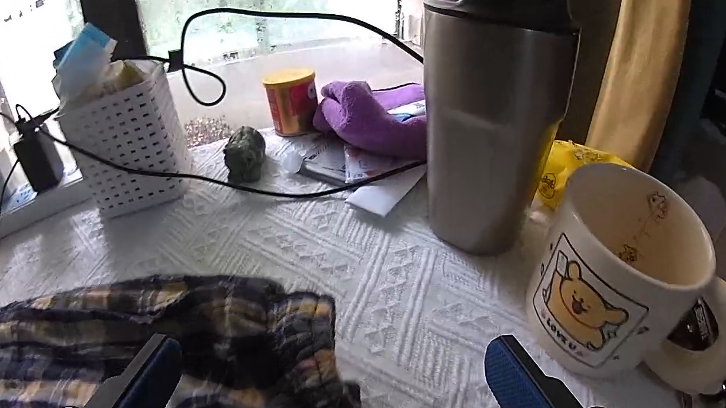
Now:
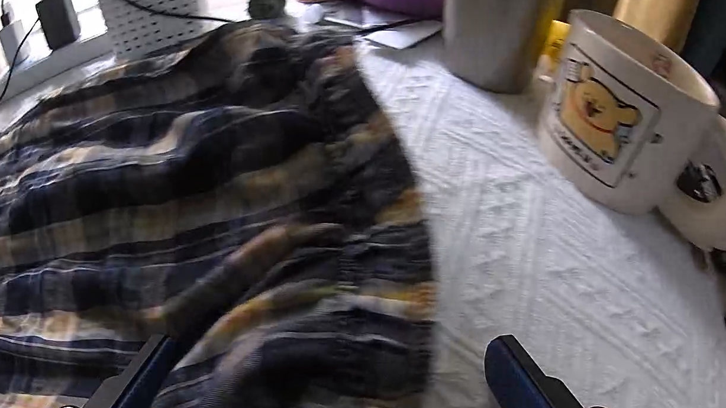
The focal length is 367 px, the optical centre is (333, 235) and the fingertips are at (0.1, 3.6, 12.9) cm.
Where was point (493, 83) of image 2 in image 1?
[480, 248]
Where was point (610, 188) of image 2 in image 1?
[594, 368]
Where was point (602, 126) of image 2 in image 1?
[588, 323]
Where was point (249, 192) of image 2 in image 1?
out of view
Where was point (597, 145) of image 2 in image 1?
[582, 337]
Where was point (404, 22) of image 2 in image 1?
[386, 174]
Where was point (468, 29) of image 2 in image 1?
[452, 198]
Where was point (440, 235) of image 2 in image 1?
out of view
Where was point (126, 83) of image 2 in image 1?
[109, 315]
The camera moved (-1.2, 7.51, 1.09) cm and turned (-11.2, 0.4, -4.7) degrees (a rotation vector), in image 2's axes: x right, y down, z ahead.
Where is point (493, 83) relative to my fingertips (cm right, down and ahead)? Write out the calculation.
Match in image 1: (480, 248)
Lens distortion: too large to triangulate
Estimated depth ≈ 21.7 cm
Right of the camera ≈ 10.9 cm
Down from the camera ≈ -10.3 cm
Offset = (right, down, depth) − fingertips = (10.9, -10.3, 21.7) − (0.1, 3.6, 12.9) = (10.8, -13.9, 8.8) cm
Between the fingers? no
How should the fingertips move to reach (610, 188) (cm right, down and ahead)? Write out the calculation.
Match in image 1: (594, 368)
Lens distortion: too large to triangulate
Estimated depth ≈ 14.9 cm
Right of the camera ≈ 14.4 cm
Down from the camera ≈ -2.4 cm
Offset = (right, down, depth) − fingertips = (14.4, -2.4, 14.9) − (0.1, 3.6, 12.9) = (14.3, -6.0, 2.0) cm
Between the fingers? no
